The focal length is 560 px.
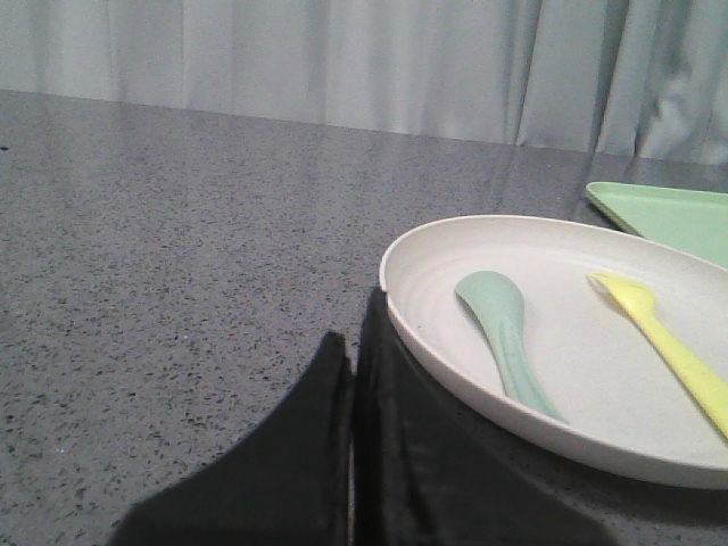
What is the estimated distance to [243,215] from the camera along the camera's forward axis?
42.1cm

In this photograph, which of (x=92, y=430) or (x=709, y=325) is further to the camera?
(x=709, y=325)

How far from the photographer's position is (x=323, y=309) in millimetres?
306

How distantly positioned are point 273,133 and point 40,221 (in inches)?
13.42

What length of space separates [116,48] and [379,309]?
706 millimetres

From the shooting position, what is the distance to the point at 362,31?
0.707 m

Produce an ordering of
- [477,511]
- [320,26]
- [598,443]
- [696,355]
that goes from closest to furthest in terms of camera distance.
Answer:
[477,511], [598,443], [696,355], [320,26]

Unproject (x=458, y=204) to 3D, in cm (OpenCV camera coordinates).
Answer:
(8.5, -3.9, 50.4)

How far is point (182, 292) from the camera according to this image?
0.307 metres

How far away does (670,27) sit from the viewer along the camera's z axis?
0.722 meters

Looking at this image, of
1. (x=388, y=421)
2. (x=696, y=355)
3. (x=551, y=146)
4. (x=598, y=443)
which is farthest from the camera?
(x=551, y=146)

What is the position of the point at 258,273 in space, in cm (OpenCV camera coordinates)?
(-6.4, 1.6, 33.7)

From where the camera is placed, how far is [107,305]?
287mm

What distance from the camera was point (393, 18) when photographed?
702 mm

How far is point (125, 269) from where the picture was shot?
0.325 m

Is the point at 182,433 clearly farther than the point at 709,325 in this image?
No

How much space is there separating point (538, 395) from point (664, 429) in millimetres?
54

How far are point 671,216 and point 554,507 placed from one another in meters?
0.534

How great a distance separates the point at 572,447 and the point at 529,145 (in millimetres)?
620

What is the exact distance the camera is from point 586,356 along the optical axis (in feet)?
0.953

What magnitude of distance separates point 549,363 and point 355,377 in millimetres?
185

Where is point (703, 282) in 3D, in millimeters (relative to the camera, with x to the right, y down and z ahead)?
(213, 22, 354)

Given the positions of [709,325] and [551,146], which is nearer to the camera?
[709,325]
